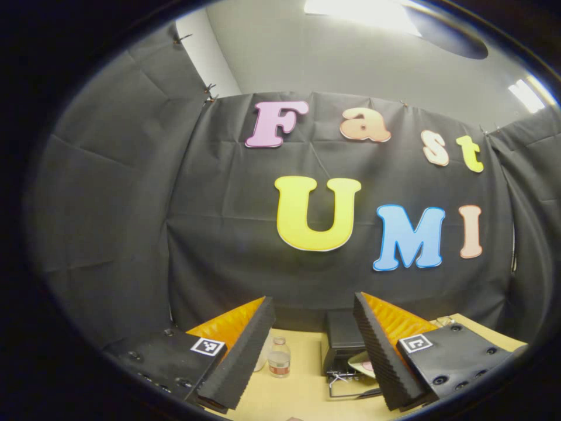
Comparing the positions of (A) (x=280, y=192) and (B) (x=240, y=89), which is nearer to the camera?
(A) (x=280, y=192)

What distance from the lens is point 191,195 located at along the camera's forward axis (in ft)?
2.655

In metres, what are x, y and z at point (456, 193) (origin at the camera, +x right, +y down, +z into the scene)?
(0.887, -0.104, 0.636)

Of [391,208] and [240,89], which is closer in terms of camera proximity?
[391,208]

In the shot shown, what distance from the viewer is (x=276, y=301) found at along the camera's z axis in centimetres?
69.9

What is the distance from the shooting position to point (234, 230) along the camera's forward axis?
2.513 ft

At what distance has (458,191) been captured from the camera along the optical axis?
63.4cm

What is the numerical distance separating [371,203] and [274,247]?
0.456 metres

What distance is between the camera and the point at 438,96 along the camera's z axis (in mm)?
1183

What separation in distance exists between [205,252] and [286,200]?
438 mm

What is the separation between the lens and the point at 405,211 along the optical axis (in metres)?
0.681

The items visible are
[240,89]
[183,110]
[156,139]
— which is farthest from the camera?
[240,89]

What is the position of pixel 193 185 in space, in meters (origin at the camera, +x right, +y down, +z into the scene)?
(-0.418, -0.136, 0.819)

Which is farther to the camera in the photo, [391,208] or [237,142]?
[237,142]

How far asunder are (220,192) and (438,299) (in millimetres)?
1205

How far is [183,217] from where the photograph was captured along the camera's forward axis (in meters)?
0.786

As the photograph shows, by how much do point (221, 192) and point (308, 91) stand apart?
2.658ft

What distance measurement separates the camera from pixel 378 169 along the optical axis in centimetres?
73.0

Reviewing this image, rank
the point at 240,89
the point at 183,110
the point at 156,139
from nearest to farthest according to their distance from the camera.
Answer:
the point at 156,139, the point at 183,110, the point at 240,89

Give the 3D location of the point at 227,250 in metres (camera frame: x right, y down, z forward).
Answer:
(-0.227, 0.189, 0.753)

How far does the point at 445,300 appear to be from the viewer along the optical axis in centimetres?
55.0

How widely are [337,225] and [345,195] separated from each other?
14.3cm

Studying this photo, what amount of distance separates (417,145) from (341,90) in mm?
1662
